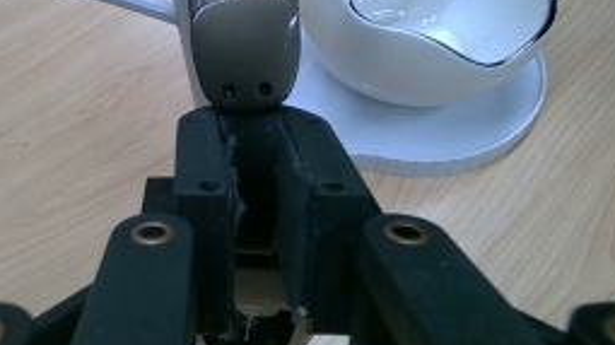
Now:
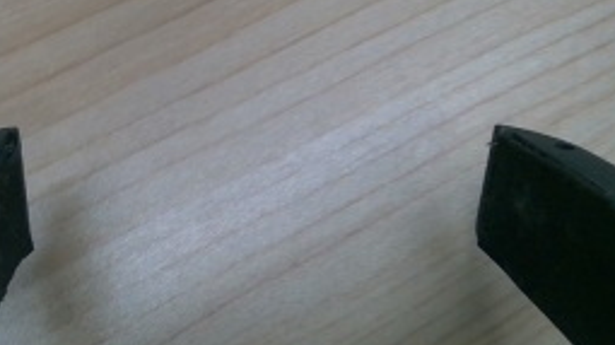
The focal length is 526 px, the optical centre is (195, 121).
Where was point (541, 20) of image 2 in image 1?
out of view
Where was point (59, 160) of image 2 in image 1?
out of view
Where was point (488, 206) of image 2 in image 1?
on the gripper
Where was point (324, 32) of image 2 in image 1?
out of view
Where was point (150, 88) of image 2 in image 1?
out of view
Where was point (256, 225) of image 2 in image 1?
out of view
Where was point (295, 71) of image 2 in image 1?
out of view
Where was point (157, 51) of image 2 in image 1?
out of view
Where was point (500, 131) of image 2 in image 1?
on the gripper
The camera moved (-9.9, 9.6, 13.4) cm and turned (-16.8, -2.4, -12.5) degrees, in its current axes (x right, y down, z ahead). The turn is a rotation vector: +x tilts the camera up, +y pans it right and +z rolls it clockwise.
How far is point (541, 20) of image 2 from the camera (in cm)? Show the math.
In image 1: out of view, so can't triangulate
Depth by eye ≈ 12.3 cm
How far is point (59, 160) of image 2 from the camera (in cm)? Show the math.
In image 1: out of view, so can't triangulate
Depth by eye ≈ 11.5 cm
